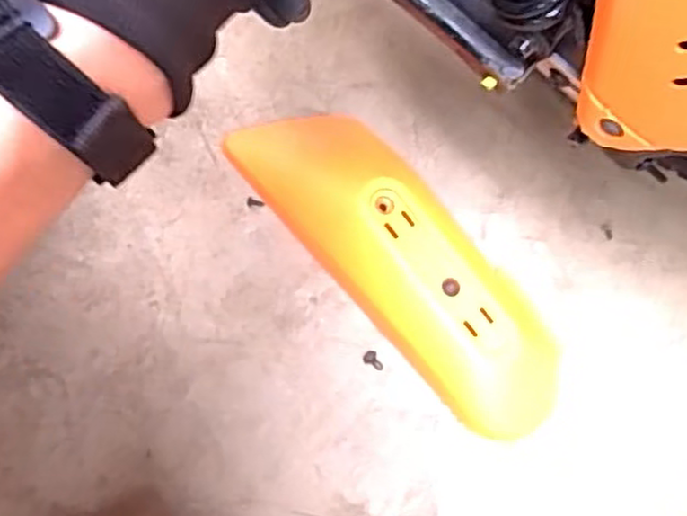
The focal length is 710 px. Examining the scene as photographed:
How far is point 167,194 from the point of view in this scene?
1.943 feet

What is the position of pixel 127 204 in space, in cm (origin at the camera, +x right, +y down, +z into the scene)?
(-17.8, -4.4, 58.8)

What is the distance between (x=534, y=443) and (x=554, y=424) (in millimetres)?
22

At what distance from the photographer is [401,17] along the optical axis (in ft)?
2.08

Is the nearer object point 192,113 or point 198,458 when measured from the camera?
point 198,458

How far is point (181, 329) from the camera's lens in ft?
1.87

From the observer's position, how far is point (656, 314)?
579 millimetres

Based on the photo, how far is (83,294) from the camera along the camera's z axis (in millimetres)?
576

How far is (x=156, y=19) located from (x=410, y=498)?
1.428 ft

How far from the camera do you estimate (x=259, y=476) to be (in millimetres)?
548

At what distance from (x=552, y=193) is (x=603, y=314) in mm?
108

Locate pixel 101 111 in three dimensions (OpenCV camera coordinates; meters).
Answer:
(-0.071, -0.043, 0.208)

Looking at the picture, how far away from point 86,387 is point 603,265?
428 millimetres

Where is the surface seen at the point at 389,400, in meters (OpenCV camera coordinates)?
(0.036, 0.112, 0.561)

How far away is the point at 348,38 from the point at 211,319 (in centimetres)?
27.4

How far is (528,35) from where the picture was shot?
372mm

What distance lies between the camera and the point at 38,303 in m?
0.57

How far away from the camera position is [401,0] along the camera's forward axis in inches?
15.92

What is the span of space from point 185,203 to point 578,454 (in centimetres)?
37.4
